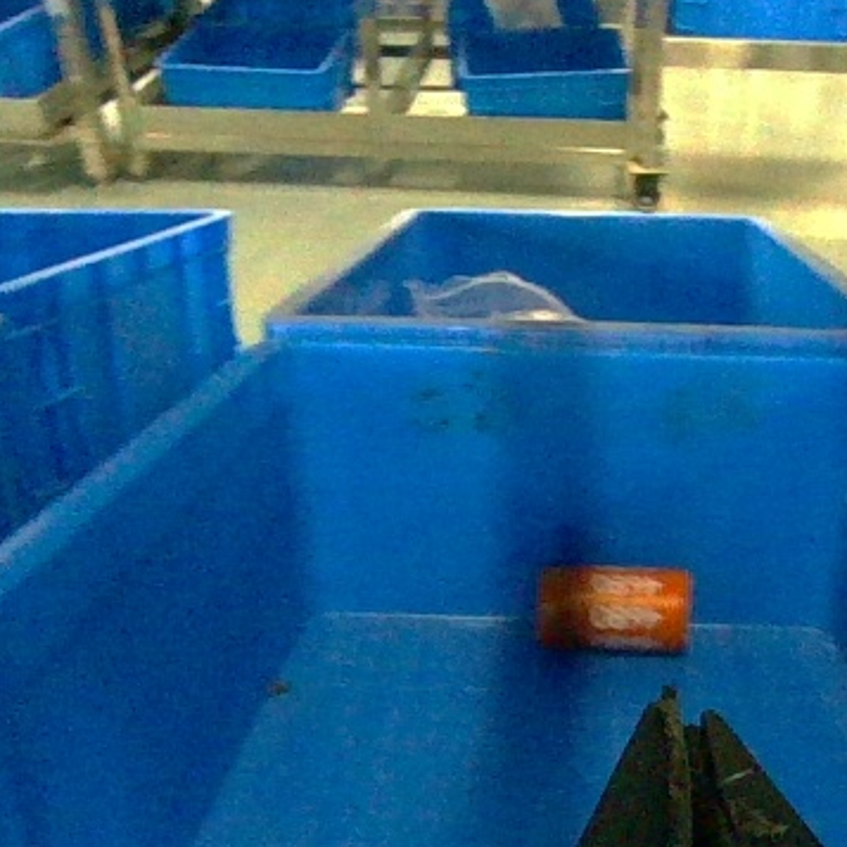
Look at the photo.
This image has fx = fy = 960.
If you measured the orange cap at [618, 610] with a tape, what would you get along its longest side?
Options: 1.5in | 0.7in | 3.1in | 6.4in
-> 3.1in
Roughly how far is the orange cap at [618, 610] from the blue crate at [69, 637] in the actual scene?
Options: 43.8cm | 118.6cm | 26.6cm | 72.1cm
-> 26.6cm
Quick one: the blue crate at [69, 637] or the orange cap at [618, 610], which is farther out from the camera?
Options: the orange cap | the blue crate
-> the orange cap
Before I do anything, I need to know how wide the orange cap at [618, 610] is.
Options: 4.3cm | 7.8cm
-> 4.3cm
